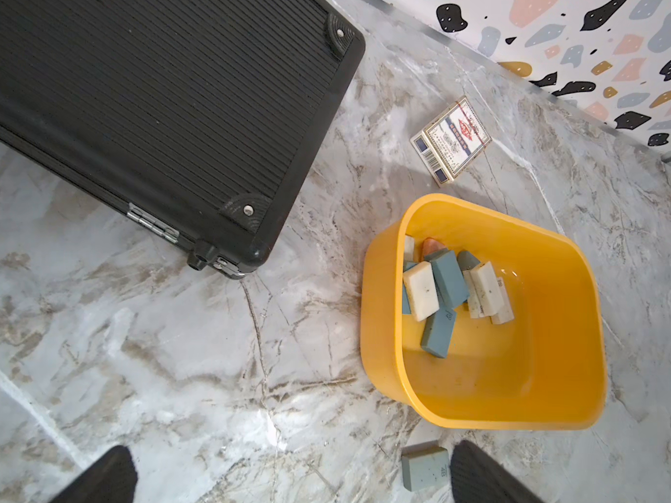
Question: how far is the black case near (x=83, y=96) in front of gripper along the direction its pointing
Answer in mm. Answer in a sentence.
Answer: The remaining forward travel before the fingers are even with the black case near (x=83, y=96) is 135 mm.

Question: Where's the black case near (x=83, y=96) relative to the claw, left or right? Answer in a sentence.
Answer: To reach the black case near (x=83, y=96), the hand has to go left.

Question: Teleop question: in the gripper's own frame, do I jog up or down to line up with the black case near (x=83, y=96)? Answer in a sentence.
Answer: In the end effector's frame, pointing straight at the black case near (x=83, y=96) requires the gripper to move up.

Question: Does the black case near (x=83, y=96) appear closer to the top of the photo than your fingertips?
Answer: Yes.

